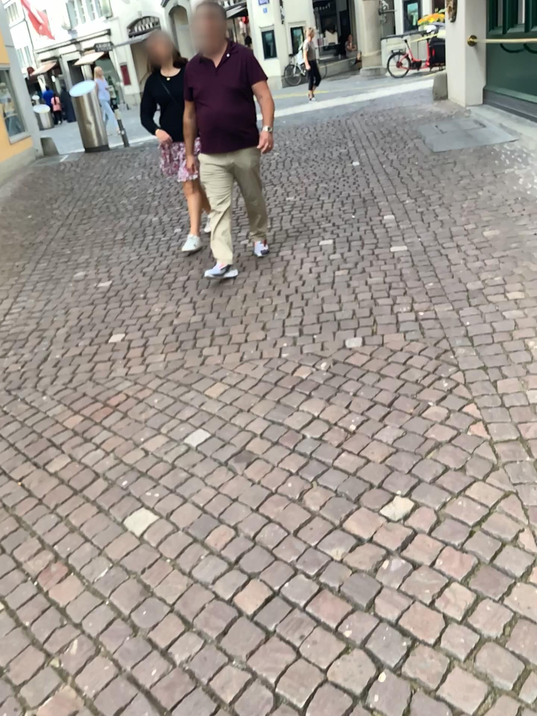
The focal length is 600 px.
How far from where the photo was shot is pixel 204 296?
13.1 ft

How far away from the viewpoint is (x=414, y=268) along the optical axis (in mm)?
3783

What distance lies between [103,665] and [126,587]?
261 millimetres

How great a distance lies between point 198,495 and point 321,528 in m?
0.51

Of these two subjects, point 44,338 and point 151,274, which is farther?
point 151,274

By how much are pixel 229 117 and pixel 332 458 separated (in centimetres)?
269

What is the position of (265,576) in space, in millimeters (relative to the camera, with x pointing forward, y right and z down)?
(1839, -5, 692)

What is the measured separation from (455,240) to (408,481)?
7.98 ft

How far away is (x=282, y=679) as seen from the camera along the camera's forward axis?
5.07ft

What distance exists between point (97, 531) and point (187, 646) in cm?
65

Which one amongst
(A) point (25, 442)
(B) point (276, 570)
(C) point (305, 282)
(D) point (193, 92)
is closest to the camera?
(B) point (276, 570)

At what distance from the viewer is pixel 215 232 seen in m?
4.64

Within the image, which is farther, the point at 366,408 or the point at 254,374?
the point at 254,374

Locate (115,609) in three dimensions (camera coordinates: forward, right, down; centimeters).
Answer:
(185, -47, 80)

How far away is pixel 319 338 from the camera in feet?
10.3

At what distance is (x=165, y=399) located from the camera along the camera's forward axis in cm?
291

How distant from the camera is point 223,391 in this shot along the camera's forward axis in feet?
9.41

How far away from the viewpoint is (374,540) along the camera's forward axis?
1.88 meters

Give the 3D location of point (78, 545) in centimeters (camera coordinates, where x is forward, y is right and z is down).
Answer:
(214, -67, 70)

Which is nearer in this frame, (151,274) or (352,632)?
(352,632)

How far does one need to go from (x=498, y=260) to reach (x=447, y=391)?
145cm

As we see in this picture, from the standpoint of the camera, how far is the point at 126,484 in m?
2.39

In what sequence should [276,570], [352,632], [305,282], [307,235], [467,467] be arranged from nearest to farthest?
[352,632] < [276,570] < [467,467] < [305,282] < [307,235]
